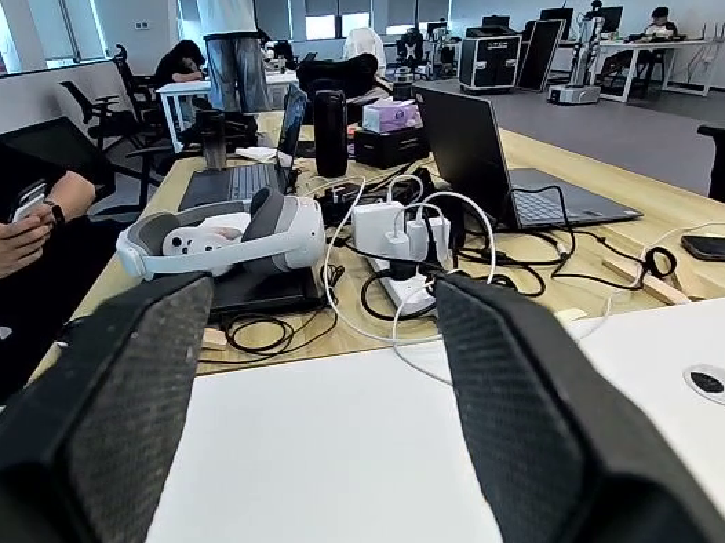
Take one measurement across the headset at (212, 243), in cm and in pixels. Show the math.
Actual size: about 29.4 cm
Endpoints: (121, 263), (322, 220)
Size in the image = sqrt((322 - 121)^2 + (263 - 220)^2) = 206 px
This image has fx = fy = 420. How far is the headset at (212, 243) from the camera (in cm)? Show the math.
Distance = focal length * actual size / size in the image = 420 * 29.4 / 206 = 59.9 cm
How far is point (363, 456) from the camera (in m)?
0.374
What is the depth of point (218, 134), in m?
1.262
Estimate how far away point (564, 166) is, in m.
1.090
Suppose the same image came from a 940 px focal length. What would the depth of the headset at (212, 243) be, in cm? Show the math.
Distance = focal length * actual size / size in the image = 940 * 29.4 / 206 = 134.2 cm
